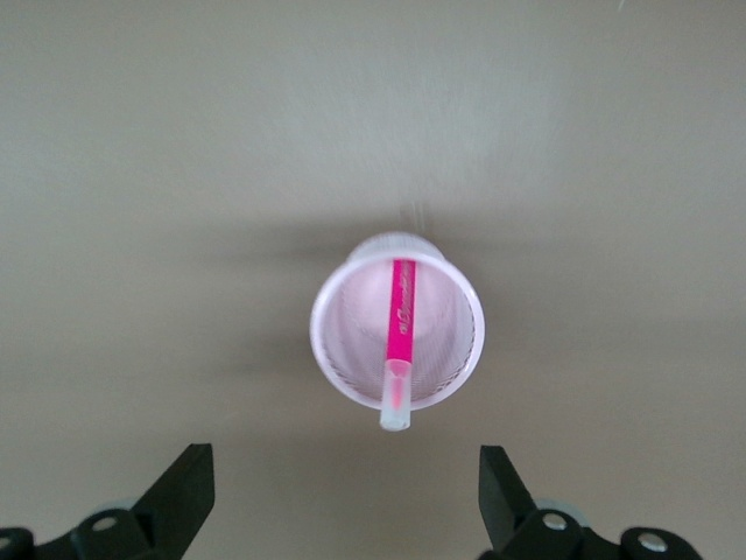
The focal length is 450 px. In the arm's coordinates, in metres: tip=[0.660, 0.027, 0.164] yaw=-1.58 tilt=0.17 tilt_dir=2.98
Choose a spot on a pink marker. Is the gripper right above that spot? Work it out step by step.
Pink marker: at (398, 370)
Spot straight below the gripper: (367, 315)
Error right in the image ≈ 0.020 m
Error up in the image ≈ -0.007 m
Image right, in the arm's axes = (cos(yaw), sin(yaw)) = (cos(-1.58), sin(-1.58)) = (-0.009, -1.000)
Image up, in the arm's axes = (-sin(yaw), cos(yaw)) = (1.000, -0.009)
Move = error right × image right + error up × image up = 0.020 × (-0.009, -1.000) + (-0.007) × (1.000, -0.009) = (-0.007, -0.020) m
New position = tip + move = (0.660, 0.027) + (-0.007, -0.020) = (0.653, 0.007) m
Length of the move = √((-0.007)² + (-0.020)²) = 0.021 m
Lined up (within 0.02 m)? 0.021 ≥ 0.02, so no
